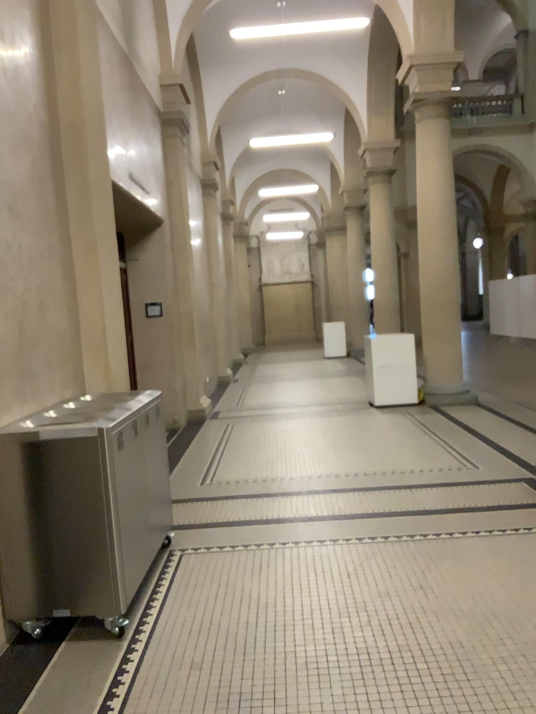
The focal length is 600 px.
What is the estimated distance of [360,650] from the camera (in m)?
2.56

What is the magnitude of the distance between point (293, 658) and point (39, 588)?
123cm

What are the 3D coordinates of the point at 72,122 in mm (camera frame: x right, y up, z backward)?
(-1355, 1602, -4133)

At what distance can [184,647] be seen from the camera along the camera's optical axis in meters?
2.68

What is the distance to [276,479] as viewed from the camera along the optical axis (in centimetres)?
492

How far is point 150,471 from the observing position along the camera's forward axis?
3459 millimetres

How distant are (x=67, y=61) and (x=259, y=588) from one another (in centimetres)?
361

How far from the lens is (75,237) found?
13.4 feet

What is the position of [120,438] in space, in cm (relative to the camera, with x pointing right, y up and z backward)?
(-74, -41, -298)

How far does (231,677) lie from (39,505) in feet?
3.79

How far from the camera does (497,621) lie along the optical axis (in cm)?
269

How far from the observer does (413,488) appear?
4488 mm

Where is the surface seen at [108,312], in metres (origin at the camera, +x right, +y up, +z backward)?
(-1.16, 0.31, -4.34)

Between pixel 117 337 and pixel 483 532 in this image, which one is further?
pixel 117 337

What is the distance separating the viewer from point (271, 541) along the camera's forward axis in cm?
379

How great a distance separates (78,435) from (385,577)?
5.78 feet

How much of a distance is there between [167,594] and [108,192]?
2914mm

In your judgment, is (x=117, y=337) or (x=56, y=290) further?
(x=117, y=337)

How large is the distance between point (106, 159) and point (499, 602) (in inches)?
153

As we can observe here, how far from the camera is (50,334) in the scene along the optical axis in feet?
11.8
